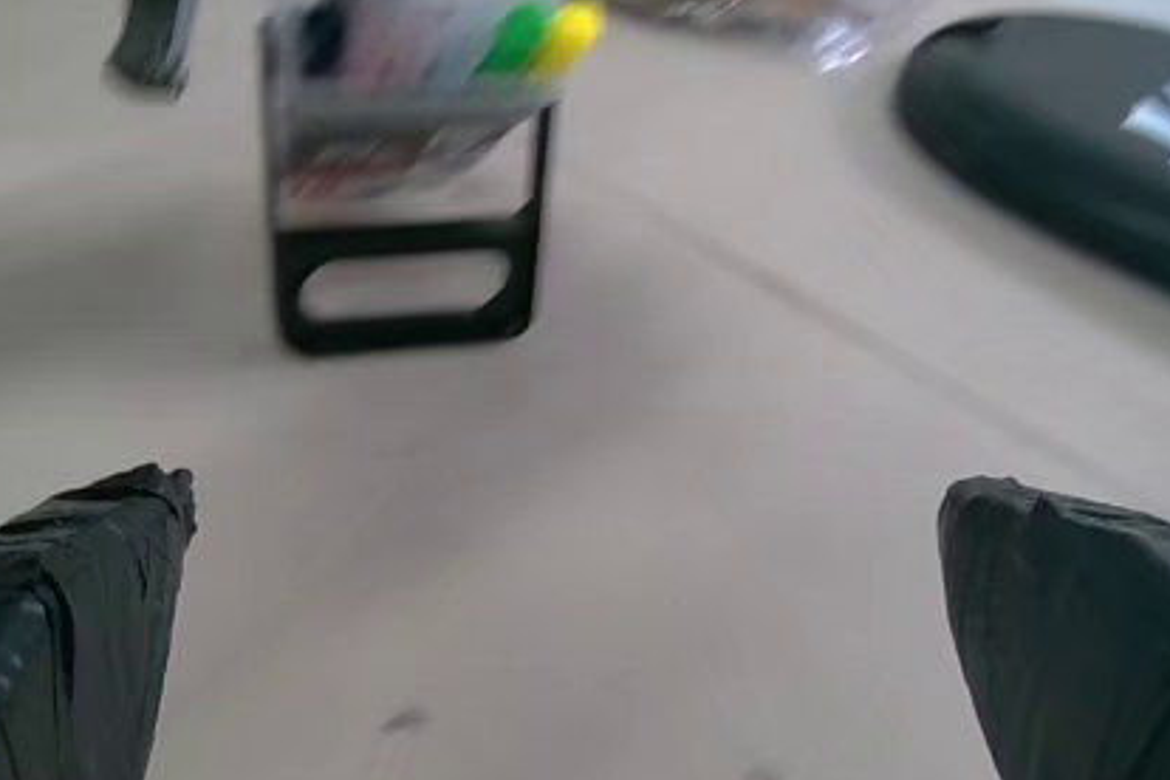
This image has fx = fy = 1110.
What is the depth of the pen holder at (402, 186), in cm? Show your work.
Real size ~ 7.3 cm
Endpoints: (267, 186), (546, 186)
Apparent size = 546 - 267 = 279 px
Distance = focal length * real size / apparent size = 1110 * 7.3 / 279 = 29.0 cm
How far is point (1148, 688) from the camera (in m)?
0.07
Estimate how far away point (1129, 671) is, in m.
0.07
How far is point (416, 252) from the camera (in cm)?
29.1
